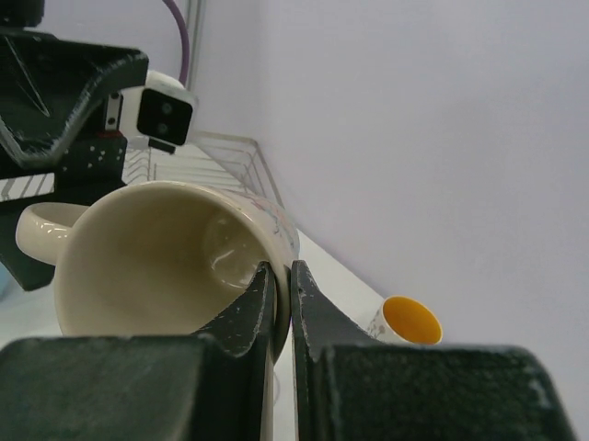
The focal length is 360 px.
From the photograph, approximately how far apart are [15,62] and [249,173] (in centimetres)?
67.1

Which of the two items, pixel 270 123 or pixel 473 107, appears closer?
pixel 473 107

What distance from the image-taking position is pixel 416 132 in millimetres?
568

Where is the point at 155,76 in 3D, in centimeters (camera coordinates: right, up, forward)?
(-10.7, 11.3, 27.6)

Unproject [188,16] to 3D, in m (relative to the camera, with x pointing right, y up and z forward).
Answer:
(-0.242, 0.473, 0.813)

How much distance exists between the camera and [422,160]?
0.573 meters

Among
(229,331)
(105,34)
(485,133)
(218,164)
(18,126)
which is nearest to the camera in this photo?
(229,331)

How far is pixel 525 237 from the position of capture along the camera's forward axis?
19.83 inches

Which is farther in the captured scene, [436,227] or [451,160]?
[436,227]

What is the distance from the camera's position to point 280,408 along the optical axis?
9.0 centimetres

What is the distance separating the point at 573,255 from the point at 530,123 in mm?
184

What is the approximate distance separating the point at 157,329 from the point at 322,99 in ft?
1.921

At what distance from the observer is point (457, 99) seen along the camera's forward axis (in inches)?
20.33

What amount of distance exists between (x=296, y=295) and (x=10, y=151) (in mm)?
137

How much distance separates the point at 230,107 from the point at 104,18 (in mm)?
295

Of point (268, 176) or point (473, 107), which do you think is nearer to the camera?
point (473, 107)

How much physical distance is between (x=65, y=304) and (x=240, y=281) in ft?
0.306

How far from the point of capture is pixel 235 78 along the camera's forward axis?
2.633ft

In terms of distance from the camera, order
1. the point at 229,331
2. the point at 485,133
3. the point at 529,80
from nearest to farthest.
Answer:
the point at 229,331
the point at 529,80
the point at 485,133

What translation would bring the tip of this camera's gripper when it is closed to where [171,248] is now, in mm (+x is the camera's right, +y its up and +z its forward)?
(-61, 7, 40)

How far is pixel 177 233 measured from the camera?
0.616 feet

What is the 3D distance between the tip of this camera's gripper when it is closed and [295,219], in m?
0.644

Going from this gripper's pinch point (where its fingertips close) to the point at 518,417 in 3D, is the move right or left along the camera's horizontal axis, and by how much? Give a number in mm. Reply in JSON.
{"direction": "right", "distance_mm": 23}

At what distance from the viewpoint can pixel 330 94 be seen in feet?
2.142

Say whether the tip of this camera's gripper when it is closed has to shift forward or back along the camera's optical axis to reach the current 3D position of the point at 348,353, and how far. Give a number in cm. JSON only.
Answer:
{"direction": "back", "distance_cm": 11.5}

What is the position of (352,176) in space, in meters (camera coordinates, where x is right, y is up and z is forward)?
(0.108, 0.087, 0.669)

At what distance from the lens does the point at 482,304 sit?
0.568 metres
